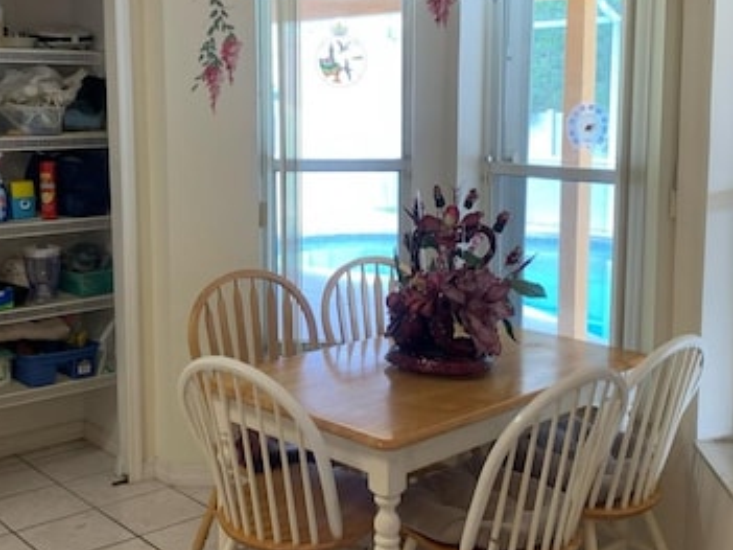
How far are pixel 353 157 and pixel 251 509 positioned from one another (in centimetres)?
172

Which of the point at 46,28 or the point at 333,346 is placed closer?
the point at 333,346

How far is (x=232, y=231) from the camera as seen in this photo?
3.73 meters

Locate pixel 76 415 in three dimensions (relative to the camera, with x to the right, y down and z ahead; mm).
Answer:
(-1290, 620, 4336)

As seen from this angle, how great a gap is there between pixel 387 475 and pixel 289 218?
1749 millimetres

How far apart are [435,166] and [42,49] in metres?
1.58

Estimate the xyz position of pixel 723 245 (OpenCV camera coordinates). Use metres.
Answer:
(1.05, -0.09, 2.91)

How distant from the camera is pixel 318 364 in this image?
287 cm

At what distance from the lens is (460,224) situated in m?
2.68

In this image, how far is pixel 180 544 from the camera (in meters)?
3.35

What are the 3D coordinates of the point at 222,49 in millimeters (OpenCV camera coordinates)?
(-541, -847, 3609)

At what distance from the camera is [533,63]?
3493 millimetres

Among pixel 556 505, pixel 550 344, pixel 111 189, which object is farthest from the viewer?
pixel 111 189

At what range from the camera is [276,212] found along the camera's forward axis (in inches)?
151

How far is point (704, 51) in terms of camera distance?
9.38 feet

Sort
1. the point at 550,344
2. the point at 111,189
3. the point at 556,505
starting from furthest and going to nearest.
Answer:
the point at 111,189 > the point at 550,344 > the point at 556,505

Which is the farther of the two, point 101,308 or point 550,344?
point 101,308

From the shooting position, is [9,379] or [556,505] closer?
[556,505]

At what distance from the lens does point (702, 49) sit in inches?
113

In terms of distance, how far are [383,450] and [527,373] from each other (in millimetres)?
694

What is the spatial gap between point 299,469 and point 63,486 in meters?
1.49

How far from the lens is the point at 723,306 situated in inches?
116

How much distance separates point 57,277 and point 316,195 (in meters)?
1.12
